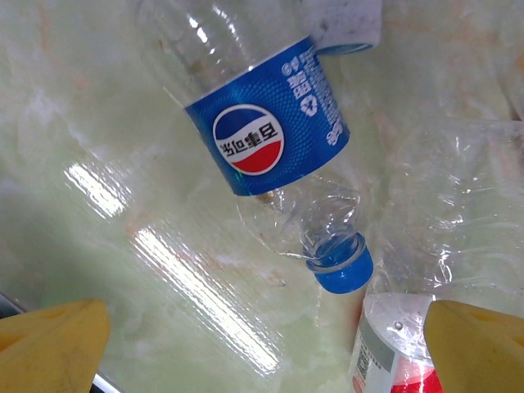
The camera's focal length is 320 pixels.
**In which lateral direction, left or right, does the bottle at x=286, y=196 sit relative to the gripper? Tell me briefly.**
I'd say right.

